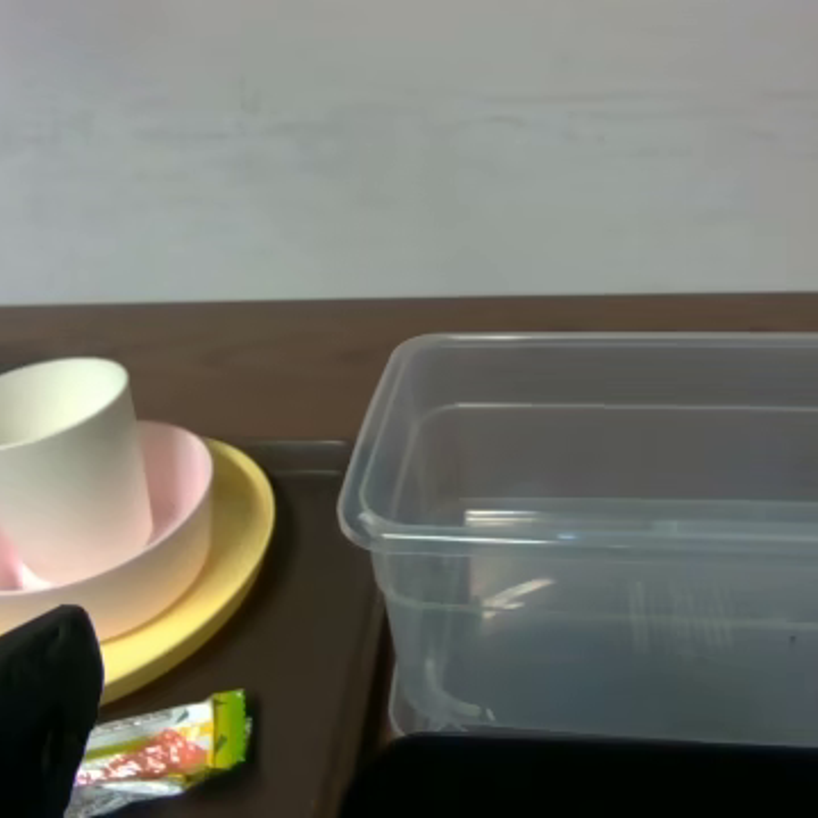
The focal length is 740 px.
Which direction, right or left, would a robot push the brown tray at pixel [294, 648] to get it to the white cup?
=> left
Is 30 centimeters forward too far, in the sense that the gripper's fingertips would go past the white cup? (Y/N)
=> Y
